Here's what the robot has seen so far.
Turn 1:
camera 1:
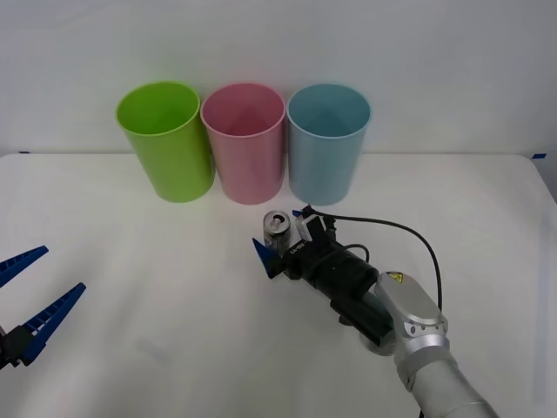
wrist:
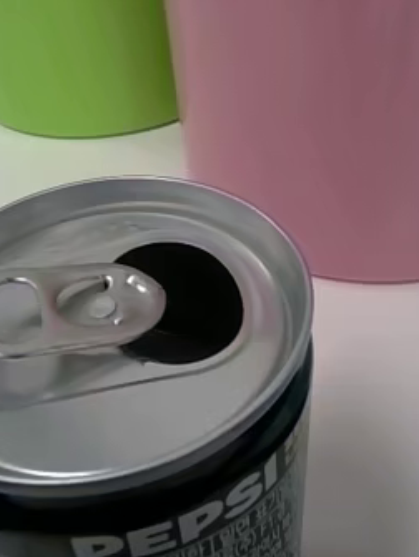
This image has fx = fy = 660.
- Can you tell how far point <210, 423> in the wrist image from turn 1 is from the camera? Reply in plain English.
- 69 millimetres or so.
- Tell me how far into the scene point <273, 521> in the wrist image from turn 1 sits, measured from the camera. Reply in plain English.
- Around 83 millimetres.
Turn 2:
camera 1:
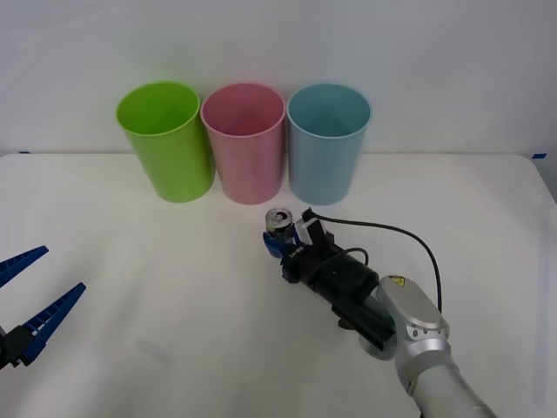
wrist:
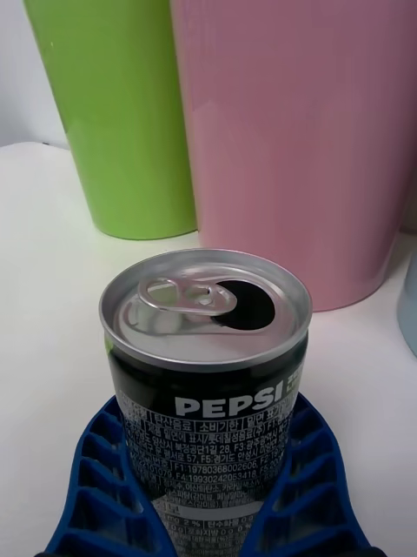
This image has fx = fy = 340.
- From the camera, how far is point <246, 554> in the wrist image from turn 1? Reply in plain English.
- Approximately 82 millimetres.
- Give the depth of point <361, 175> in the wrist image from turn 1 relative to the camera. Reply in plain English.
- I'd say 200 millimetres.
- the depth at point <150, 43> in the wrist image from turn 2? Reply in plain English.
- Point <150, 43> in the wrist image from turn 2 sits about 233 millimetres away.
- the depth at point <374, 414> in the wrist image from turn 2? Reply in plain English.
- Its depth is about 169 millimetres.
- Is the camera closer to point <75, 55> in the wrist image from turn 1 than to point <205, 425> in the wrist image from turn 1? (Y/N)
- N
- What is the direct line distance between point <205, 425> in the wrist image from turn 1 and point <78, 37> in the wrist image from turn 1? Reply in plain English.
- Roughly 254 millimetres.
